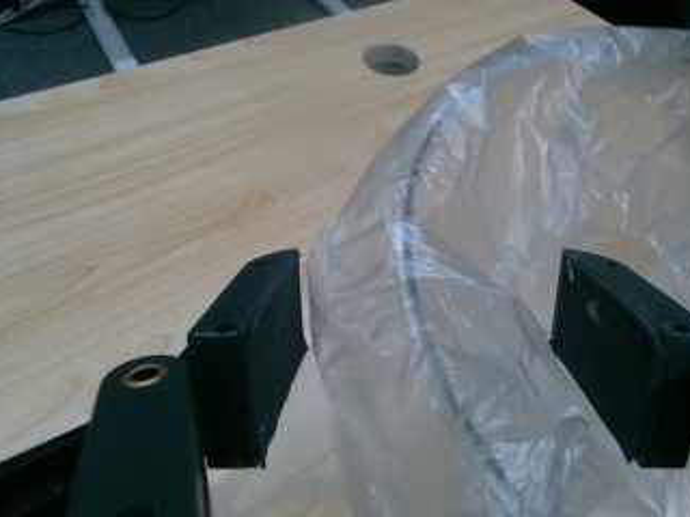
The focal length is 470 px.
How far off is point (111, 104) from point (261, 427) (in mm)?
351

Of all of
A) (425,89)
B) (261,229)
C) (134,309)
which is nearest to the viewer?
(134,309)

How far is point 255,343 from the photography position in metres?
0.072

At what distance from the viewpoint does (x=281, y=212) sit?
0.301 m

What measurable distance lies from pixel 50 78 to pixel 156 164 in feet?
4.562

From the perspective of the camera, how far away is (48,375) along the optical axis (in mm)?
236

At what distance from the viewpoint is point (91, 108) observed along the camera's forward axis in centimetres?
35.3

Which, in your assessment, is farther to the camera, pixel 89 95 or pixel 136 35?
pixel 136 35

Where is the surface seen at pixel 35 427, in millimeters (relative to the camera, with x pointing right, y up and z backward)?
(-139, -76, -222)

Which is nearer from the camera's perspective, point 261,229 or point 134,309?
point 134,309

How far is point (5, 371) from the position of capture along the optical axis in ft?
0.777

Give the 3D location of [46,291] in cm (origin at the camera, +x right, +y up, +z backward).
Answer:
(-15.9, -1.8, -26.3)

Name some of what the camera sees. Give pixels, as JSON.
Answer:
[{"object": "plastic bag", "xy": [574, 216]}]

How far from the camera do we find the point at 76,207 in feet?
0.977

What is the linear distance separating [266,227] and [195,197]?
5.2cm

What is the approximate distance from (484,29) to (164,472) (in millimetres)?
495

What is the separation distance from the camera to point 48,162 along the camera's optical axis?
0.319m

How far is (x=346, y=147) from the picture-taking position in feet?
1.114
